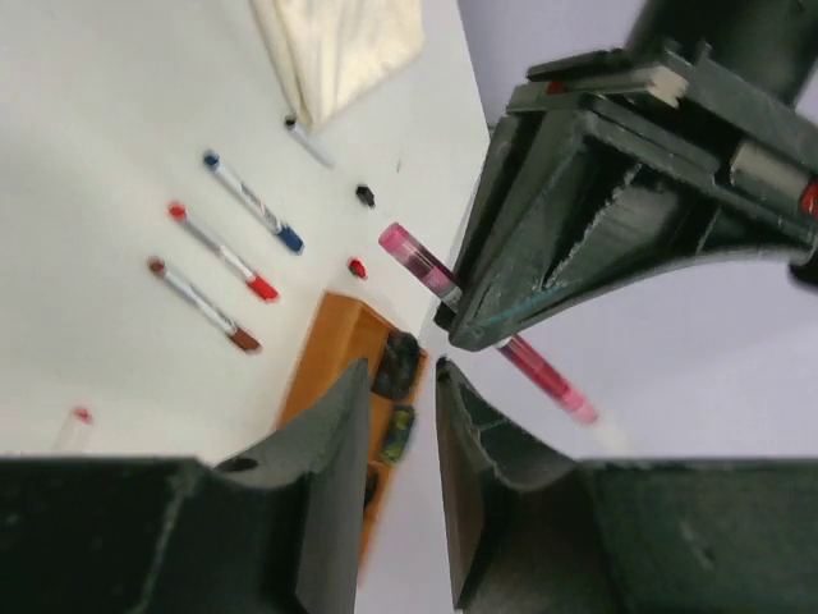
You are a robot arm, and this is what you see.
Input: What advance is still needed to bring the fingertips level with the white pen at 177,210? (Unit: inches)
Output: That'd be 7.9 in.
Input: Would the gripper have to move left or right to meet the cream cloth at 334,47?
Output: Left.
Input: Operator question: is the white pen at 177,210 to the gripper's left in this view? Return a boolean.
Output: true
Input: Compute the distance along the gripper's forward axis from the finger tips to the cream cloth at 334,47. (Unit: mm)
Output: 403 mm.
